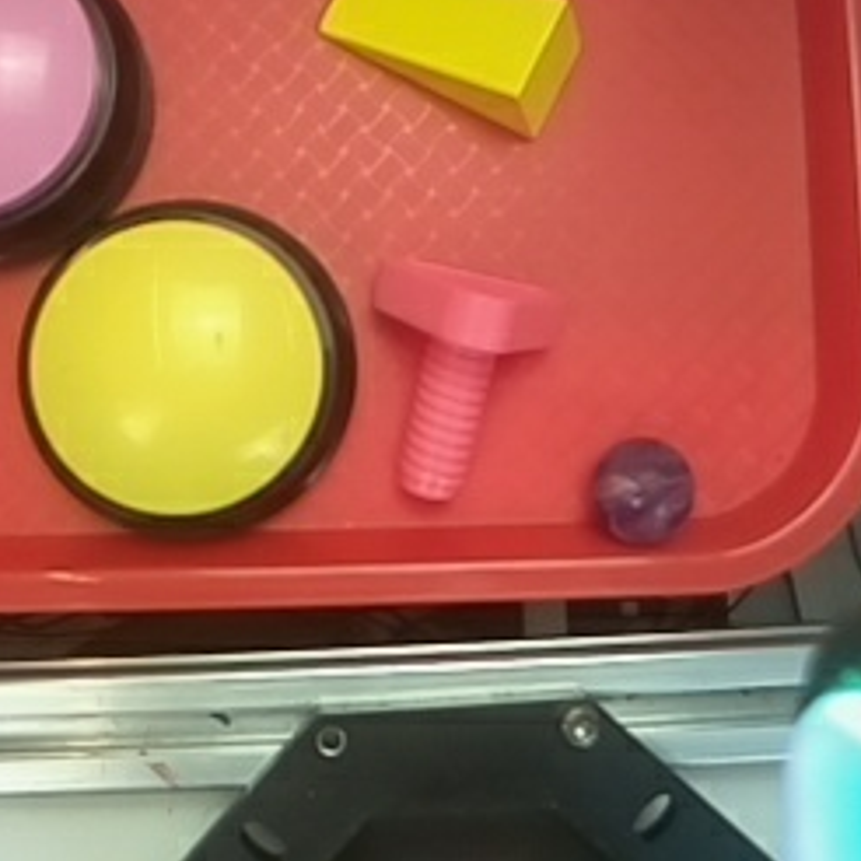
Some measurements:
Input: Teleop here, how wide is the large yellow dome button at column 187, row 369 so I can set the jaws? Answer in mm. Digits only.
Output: 81
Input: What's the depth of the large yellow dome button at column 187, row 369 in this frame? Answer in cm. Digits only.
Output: 27.6
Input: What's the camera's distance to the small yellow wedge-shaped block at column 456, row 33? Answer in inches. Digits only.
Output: 11.6
